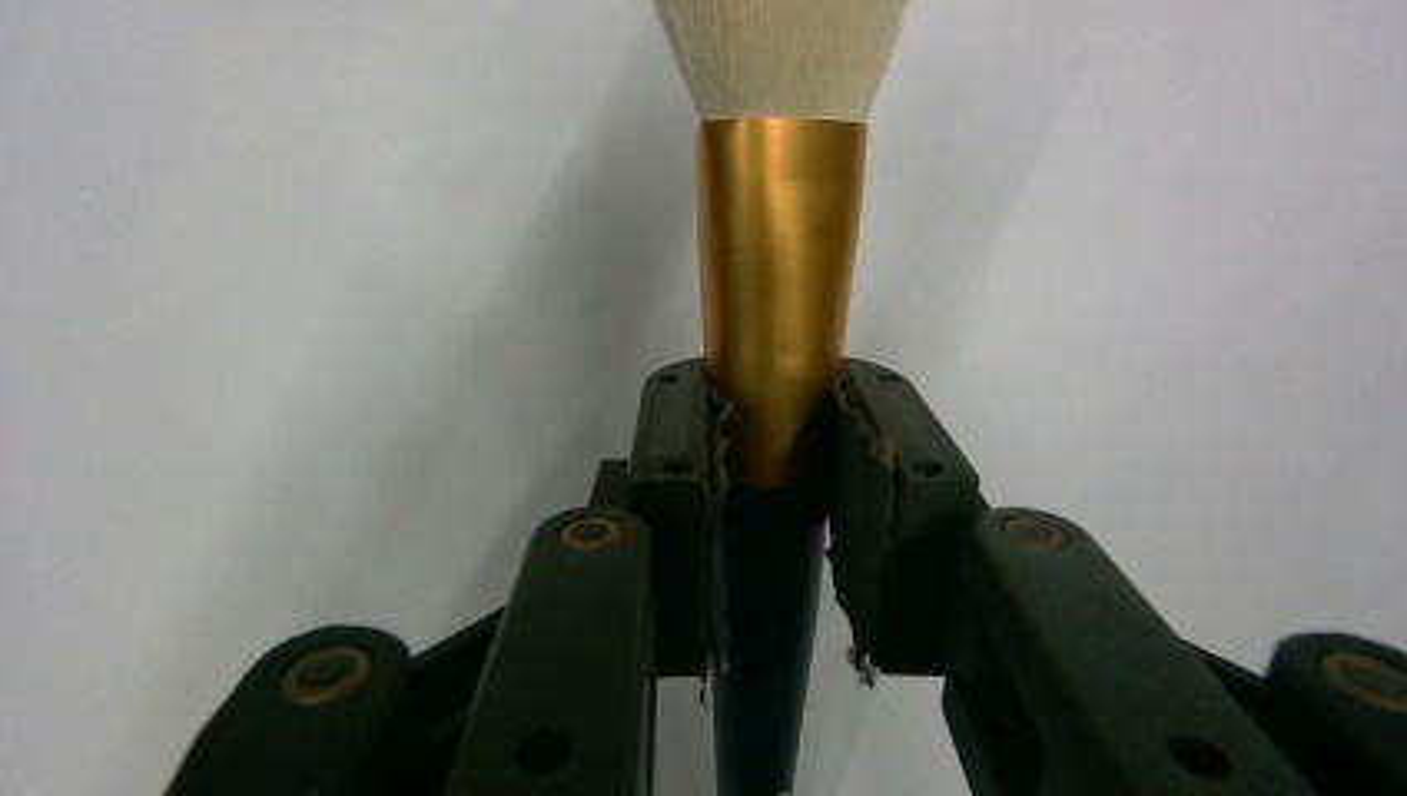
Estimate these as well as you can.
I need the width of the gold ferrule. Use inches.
0.7
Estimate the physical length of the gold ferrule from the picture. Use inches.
1.7
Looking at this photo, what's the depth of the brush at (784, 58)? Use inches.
2.8
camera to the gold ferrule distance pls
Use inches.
3.0
